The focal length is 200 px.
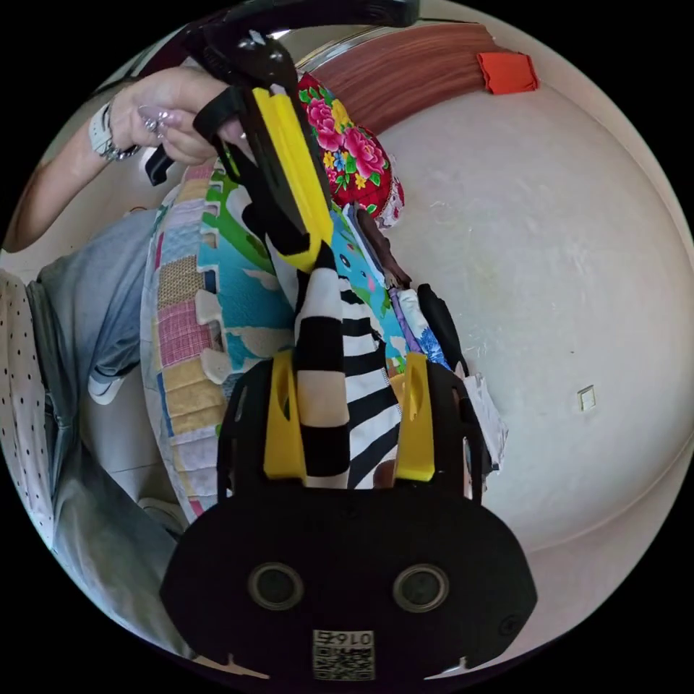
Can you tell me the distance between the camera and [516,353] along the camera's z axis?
1.032 metres

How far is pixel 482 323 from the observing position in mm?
1144

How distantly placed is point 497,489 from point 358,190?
7.198 feet

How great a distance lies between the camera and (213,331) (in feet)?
0.883

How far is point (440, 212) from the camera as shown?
1.194 m

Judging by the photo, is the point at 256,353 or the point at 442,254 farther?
the point at 442,254

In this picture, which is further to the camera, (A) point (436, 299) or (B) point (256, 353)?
(A) point (436, 299)

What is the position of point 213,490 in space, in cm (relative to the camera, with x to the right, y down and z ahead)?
(-19.0, 18.9, 20.9)

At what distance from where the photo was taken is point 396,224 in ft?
4.485

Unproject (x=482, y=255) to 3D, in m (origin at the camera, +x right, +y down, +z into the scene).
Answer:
(0.886, -0.659, 1.092)

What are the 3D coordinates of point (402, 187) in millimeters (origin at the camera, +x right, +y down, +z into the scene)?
(407, -1281, 1226)

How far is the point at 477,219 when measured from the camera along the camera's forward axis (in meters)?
1.066

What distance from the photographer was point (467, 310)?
1192 mm

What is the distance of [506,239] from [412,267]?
2.326ft

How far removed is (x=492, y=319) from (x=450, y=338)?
19.41 inches

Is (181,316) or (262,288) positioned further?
(262,288)

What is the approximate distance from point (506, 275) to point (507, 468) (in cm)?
131.3

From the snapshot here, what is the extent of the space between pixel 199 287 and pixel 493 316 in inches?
56.70

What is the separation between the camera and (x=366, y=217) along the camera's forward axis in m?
1.017

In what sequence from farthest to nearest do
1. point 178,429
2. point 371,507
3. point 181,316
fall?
1. point 181,316
2. point 178,429
3. point 371,507

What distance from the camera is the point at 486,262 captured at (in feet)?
3.555

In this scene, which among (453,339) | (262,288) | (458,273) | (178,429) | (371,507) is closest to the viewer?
(371,507)

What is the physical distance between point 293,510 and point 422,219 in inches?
67.37
